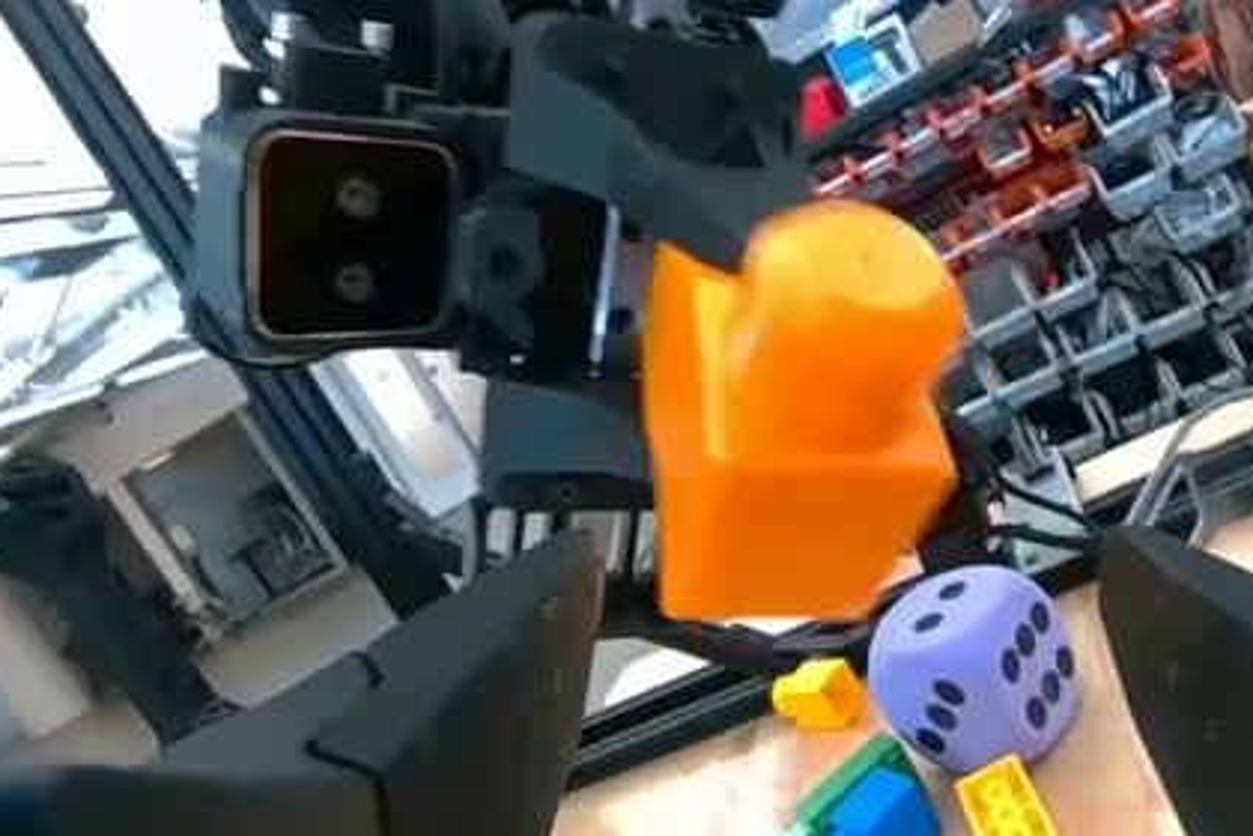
1. How wide is the purple die near (971,658), so I know how far to open the claw?
1. 10 centimetres
2. 16 centimetres
1
2. The green brick near (878,753) is how far from the camera?
1. 50 centimetres
2. 72 centimetres
3. 152 centimetres
4. 105 centimetres
1
3. What's the spatial distance between the purple die near (971,658) and the green brick near (878,753)?
1. 2 centimetres
2. 8 centimetres
3. 3 centimetres
4. 5 centimetres
2
